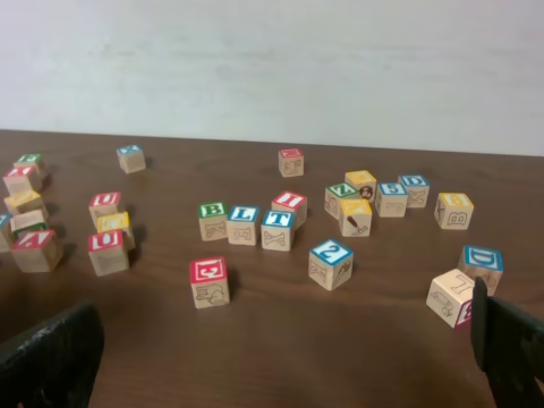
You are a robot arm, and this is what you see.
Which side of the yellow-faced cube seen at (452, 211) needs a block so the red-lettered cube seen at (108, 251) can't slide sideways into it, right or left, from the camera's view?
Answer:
Left.
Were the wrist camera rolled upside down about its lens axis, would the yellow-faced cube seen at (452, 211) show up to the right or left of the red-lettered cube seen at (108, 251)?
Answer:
Left.
